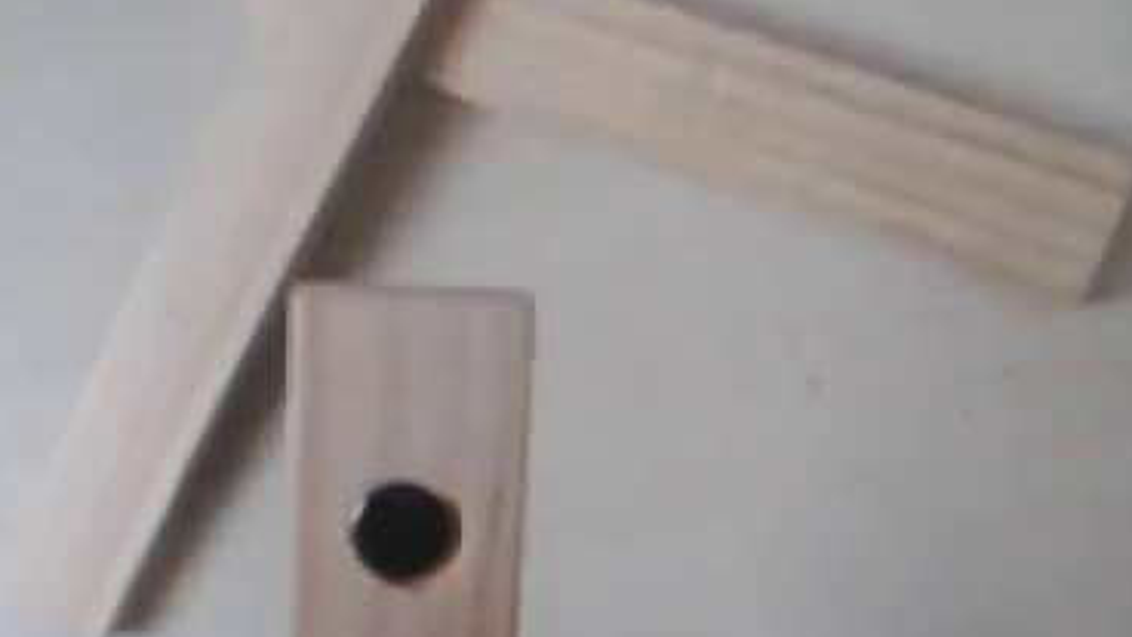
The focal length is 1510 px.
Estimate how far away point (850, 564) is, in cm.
18.7
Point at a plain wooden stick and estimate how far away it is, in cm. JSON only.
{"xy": [742, 109], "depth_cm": 17.8}
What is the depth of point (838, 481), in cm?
18.6
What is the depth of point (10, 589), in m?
0.212
